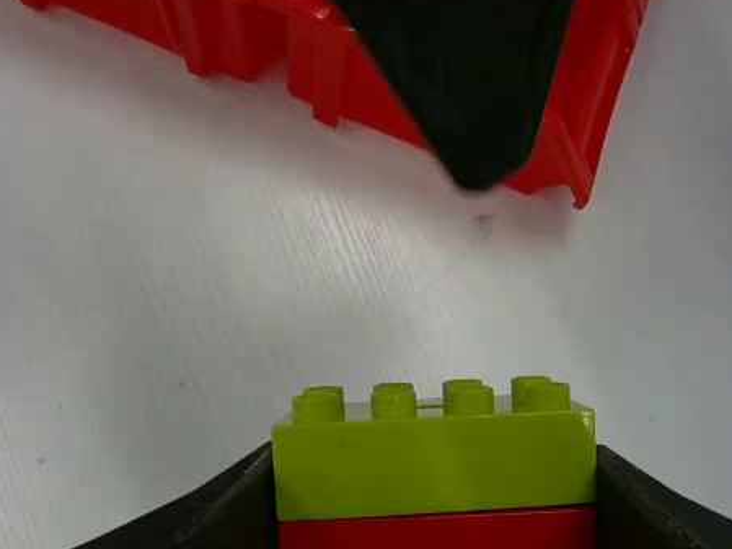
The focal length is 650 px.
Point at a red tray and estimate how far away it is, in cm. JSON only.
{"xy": [232, 26], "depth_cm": 29.8}
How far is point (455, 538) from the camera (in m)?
0.125
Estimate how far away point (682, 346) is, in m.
0.361
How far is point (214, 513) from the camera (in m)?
0.099
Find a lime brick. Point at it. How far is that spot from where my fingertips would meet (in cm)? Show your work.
Where the fingertips would meet: at (434, 457), depth: about 14.9 cm
Lime brick: at (470, 450), depth: about 12.4 cm
Forward = object depth - fingertip depth = 12.4 - 14.9 = -2.5 cm
Right of the fingertips: about 0.7 cm
Down from the fingertips: about -0.5 cm
Distance = sqrt(forward^2 + right^2 + down^2) = sqrt((-2.5)^2 + 0.7^2 + (-0.5)^2) = 2.6 cm
